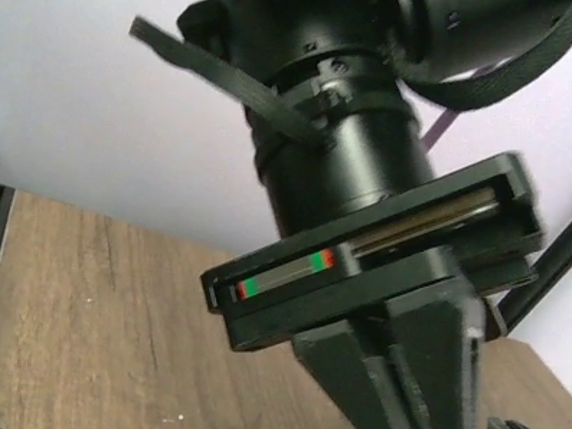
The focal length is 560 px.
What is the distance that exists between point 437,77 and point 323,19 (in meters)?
0.05

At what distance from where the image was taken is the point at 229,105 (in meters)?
0.58

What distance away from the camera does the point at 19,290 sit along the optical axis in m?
0.39

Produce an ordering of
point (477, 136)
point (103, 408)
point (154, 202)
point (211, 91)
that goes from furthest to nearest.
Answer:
point (477, 136) > point (154, 202) > point (211, 91) > point (103, 408)

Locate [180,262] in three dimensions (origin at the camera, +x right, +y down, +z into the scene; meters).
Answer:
(-0.100, 0.046, 0.529)

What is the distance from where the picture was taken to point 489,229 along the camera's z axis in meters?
0.17

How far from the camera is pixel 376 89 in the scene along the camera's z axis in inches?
7.56

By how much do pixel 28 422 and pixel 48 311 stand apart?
0.324 ft

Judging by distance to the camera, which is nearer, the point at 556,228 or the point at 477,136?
the point at 477,136

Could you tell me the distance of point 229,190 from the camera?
63.1 cm

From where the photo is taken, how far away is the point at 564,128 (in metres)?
0.71

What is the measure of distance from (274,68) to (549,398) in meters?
0.66

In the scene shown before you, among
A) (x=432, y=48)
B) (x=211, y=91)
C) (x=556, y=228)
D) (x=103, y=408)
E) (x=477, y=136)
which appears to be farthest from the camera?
(x=556, y=228)

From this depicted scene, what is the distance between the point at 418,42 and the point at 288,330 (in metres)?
0.11

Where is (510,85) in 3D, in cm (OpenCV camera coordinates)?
(7.9, -4.5, 20.9)

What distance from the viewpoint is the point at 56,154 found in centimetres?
55.5

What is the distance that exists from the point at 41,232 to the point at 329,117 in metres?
0.35

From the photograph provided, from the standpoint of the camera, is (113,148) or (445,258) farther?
(113,148)

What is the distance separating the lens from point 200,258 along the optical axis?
55.6cm

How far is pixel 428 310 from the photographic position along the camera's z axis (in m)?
0.15

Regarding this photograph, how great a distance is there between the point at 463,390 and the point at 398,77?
0.12 metres

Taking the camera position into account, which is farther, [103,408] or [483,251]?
[103,408]

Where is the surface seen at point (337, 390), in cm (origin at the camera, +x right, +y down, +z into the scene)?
(1.5, 5.1, 16.1)
